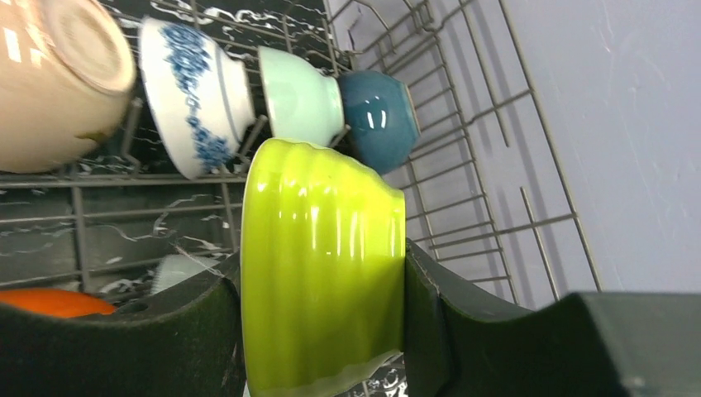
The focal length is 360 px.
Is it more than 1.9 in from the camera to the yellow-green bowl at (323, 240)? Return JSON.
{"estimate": true}
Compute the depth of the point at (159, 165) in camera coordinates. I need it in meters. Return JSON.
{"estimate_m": 0.318}
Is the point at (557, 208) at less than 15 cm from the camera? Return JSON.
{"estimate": false}
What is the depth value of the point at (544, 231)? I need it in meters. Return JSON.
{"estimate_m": 0.346}
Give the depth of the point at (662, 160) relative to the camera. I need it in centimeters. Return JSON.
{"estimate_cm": 28.0}
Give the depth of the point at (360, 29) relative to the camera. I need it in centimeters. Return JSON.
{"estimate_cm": 49.5}
